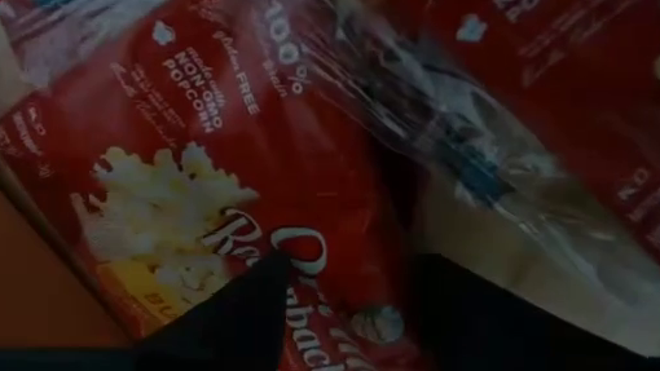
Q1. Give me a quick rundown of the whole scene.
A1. A dim close-up shows red popcorn packages, with a picture of popcorn and white lettering on the one at left. Clear, crinkled plastic wrap runs between the packages, and there's an orange area at the lower left. Two dark, blurry gripper fingers stick up from the bottom edge.

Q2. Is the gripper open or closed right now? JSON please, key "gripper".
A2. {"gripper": "open"}

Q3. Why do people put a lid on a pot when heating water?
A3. A lid traps heat and steam, so the water boils faster and uses less energy.

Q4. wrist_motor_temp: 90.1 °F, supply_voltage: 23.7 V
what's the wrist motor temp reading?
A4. 90.1 °F

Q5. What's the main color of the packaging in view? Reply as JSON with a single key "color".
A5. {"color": "red"}

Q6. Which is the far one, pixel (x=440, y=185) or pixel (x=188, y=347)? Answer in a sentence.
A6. The more distant is pixel (x=440, y=185).

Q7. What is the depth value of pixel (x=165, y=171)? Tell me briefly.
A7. Estimated at 10 centimetres.

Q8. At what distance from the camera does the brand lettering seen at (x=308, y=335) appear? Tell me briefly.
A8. Roughly 11 centimetres from the viewpoint.

